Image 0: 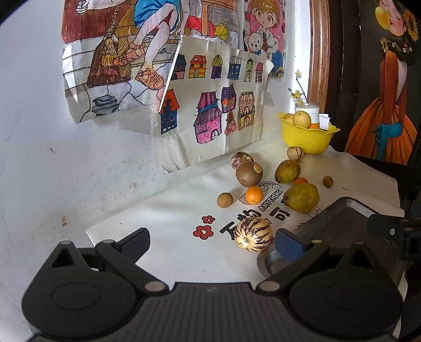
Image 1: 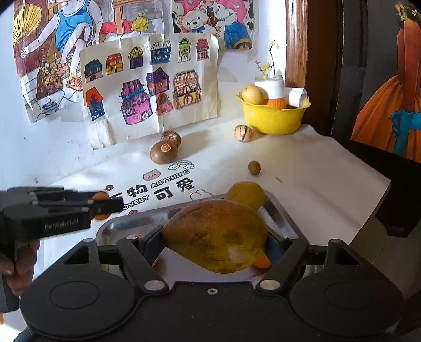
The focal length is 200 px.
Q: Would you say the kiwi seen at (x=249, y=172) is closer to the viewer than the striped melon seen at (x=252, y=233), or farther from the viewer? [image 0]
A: farther
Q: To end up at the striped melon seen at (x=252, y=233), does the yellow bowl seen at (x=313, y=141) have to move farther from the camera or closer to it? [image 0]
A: closer
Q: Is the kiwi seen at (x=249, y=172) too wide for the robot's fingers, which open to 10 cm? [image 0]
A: no
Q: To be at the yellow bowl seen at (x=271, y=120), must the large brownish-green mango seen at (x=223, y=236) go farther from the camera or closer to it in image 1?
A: farther
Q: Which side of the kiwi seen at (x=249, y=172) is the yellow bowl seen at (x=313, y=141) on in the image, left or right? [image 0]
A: right
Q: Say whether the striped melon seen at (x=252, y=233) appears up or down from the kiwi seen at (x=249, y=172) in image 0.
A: down
